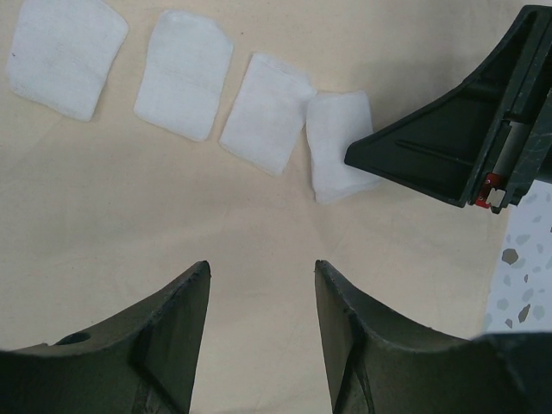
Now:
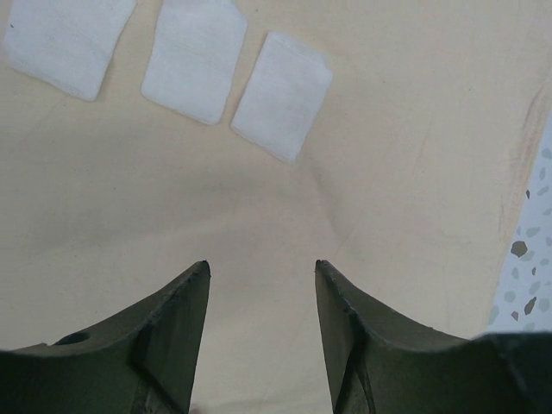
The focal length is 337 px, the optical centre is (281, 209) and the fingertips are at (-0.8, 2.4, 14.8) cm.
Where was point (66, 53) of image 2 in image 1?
[63, 77]
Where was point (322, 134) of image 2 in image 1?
[307, 148]
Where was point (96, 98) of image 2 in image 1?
[91, 119]
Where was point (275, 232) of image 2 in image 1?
[265, 242]
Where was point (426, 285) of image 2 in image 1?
[416, 293]
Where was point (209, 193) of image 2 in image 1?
[200, 206]
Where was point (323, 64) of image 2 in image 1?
[307, 82]
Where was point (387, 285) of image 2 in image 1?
[378, 292]
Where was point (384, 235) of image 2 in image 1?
[372, 244]
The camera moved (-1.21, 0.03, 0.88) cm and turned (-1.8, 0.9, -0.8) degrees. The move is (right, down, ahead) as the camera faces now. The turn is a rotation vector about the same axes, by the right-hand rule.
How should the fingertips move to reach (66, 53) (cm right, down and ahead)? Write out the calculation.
Same point in image 1: (63, 77)
Lens distortion: small
With the camera's turn undone = (63, 77) rotated by (1.8, -0.9, 0.8) degrees = (54, 60)
Parallax in x = 54 - 66 = -12 px
Pixels from centre = 54 - 281 = -227 px
Depth = (focal length · move right - pixels from centre · move ahead) / parallax = (337 · (-1.21) - (-227) · 0.88) / (-12) = (-407.77 - (-199.76)) / (-12) = -208.01 / (-12) = 17.3 cm
Right of the camera ≈ -11.2 cm
Down from the camera ≈ -8.2 cm
From the fingertips = (right, down, depth) - fingertips = (-11.2, -8.2, 17.3) - (-0.8, 2.4, 14.8) = (-10.4, -10.6, 2.5) cm
Would closing now pinch that exact spot? no
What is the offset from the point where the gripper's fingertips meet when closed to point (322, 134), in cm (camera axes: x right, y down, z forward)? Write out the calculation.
Same point in image 1: (307, 148)
Lens distortion: small
With the camera's turn undone = (307, 148) rotated by (1.8, -0.9, 0.8) degrees = (303, 137)
Parallax in x = 303 - 322 = -19 px
Pixels from centre = 303 - 281 = 22 px
Depth = (focal length · move right - pixels from centre · move ahead) / parallax = (337 · (-1.21) - 22 · 0.88) / (-19) = (-407.77 - 19.36) / (-19) = -427.13 / (-19) = 22.5 cm
Right of the camera = (x - centre x) · depth / focal length = (322 - 281) · 22.5 / 337 = 2.7 cm
Down from the camera = (y - centre y) · depth / focal length = (134 - 209) · 22.5 / 337 = -5.0 cm
From the fingertips = (right, down, depth) - fingertips = (2.7, -5.0, 22.5) - (-0.8, 2.4, 14.8) = (3.5, -7.4, 7.7) cm
Would closing now pinch that exact spot? no
